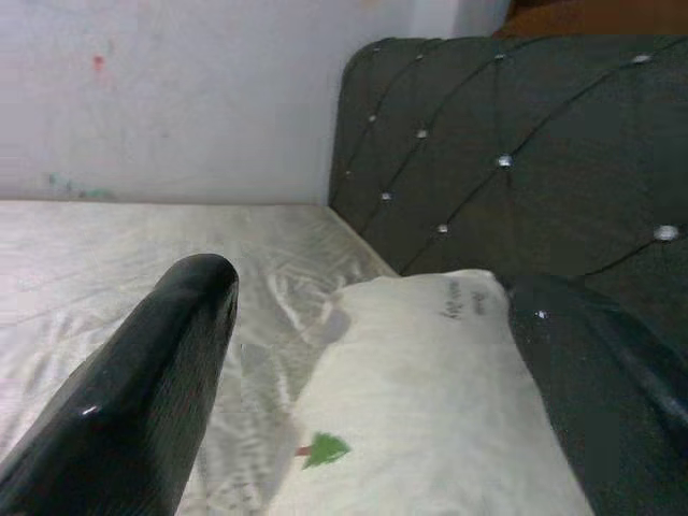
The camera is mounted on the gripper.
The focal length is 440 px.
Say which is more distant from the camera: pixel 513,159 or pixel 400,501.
Pixel 513,159.
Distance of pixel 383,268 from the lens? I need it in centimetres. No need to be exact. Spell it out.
One hundred eleven centimetres.
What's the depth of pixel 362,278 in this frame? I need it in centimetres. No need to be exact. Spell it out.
One hundred five centimetres.
